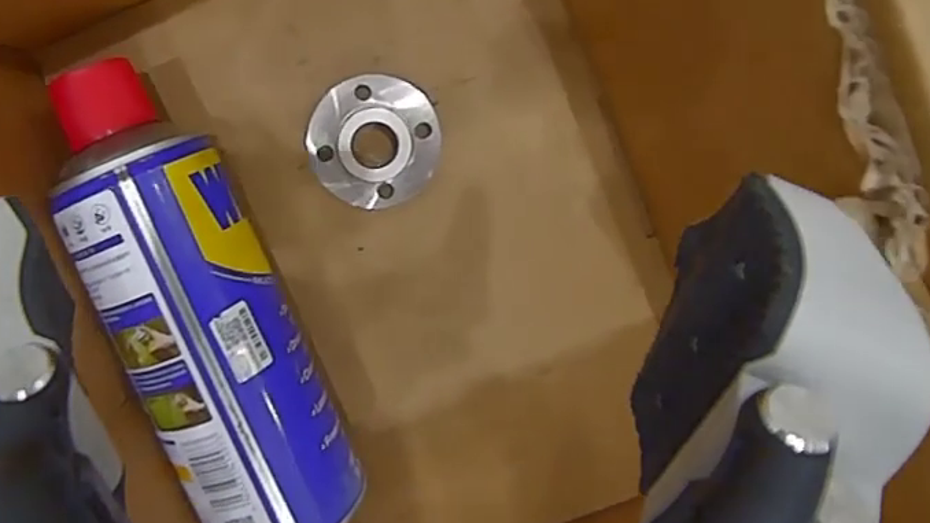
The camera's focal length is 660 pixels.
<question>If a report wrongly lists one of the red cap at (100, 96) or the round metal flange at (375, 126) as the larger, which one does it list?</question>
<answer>the red cap</answer>
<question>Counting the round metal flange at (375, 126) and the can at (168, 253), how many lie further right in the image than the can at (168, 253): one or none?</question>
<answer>one</answer>
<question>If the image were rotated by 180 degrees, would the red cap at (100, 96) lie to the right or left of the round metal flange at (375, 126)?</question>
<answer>right</answer>
